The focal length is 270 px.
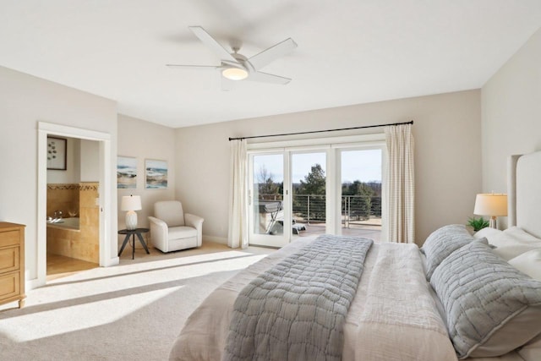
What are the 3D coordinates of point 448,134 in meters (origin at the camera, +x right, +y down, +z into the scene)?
(2.60, -0.67, 4.00)

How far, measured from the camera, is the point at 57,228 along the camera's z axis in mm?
4926

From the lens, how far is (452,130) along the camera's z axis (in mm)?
3977

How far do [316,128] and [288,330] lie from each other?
403 cm

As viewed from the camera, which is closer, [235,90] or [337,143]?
[235,90]

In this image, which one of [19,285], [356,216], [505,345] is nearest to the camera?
[505,345]

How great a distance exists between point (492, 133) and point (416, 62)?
144 cm

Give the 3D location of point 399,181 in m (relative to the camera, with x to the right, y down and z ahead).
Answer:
(1.95, 0.01, 4.16)

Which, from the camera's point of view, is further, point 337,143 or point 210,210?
point 210,210

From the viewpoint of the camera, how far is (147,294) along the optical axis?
3170 mm

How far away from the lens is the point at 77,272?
3941mm

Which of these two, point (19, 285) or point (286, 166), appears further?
point (286, 166)

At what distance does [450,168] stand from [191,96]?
3993 mm

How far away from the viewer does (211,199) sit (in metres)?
6.00

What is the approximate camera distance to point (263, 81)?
9.77 feet

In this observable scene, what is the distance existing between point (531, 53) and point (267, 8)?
2.44m

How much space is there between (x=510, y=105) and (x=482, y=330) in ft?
9.33

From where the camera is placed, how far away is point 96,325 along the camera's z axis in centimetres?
249

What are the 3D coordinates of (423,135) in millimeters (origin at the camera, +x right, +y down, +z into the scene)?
(2322, -678, 4152)

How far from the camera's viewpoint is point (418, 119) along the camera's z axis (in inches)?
165

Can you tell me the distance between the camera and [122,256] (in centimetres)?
481

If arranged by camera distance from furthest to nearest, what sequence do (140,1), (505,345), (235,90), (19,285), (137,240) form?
(137,240) → (235,90) → (19,285) → (140,1) → (505,345)

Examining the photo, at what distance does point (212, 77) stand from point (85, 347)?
3006 millimetres
